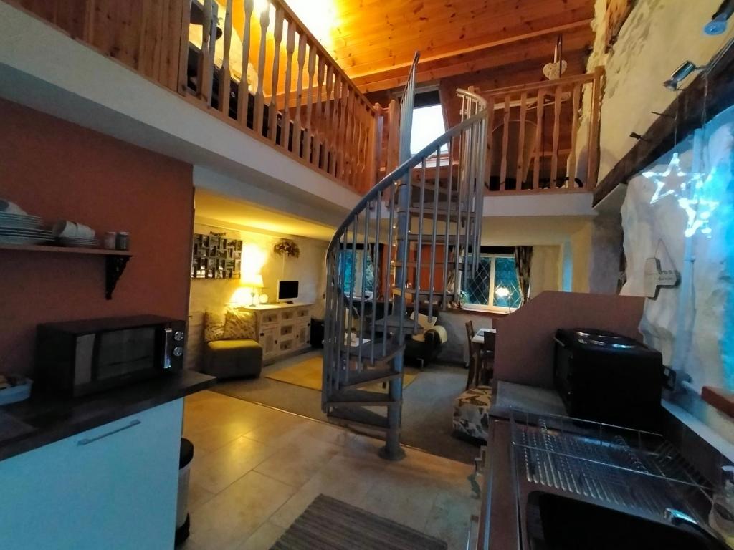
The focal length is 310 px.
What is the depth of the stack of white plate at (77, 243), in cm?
143.5
